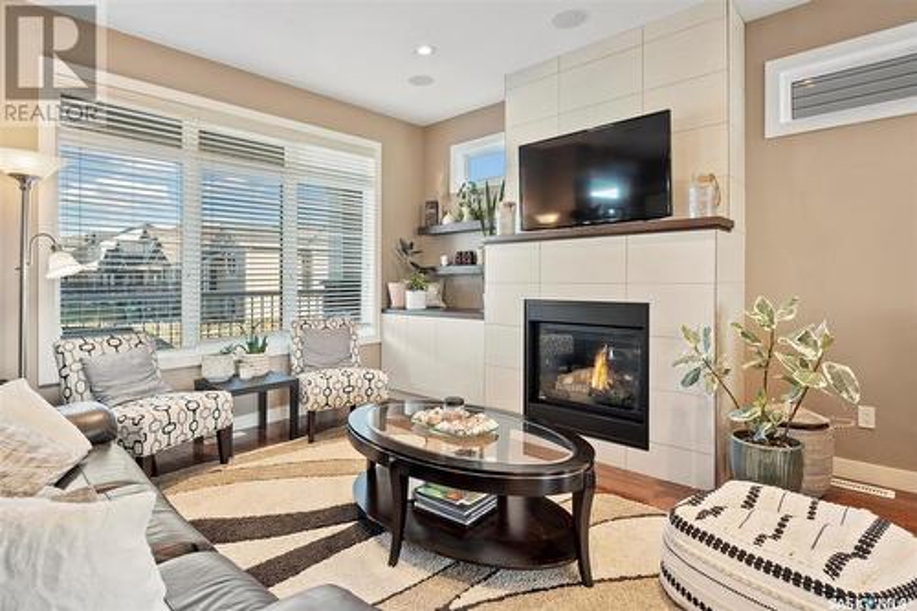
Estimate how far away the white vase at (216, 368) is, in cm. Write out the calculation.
Edge pixels: (200, 367), (236, 367)
True span ≈ 25.7 cm
Apparent span = 236 − 200 = 36 px
Focal length ≈ 510 px
Depth = focal length × true span ÷ apparent span = 510 × 25.7 ÷ 36 = 364.1 cm
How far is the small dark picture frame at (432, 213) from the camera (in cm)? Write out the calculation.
Edge pixels: (431, 199), (431, 227)
True span ≈ 28.4 cm
Apparent span = 227 − 199 = 28 px
Depth = focal length × true span ÷ apparent span = 510 × 28.4 ÷ 28 = 517.3 cm
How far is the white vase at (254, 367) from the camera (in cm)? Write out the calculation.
Edge pixels: (237, 366), (270, 366)
True span ≈ 25.2 cm
Apparent span = 270 − 237 = 33 px
Depth = focal length × true span ÷ apparent span = 510 × 25.2 ÷ 33 = 389.5 cm
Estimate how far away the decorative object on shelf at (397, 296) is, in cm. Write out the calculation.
Edge pixels: (396, 281), (396, 308)
True span ≈ 27.8 cm
Apparent span = 308 − 281 = 27 px
Depth = focal length × true span ÷ apparent span = 510 × 27.8 ÷ 27 = 525.1 cm
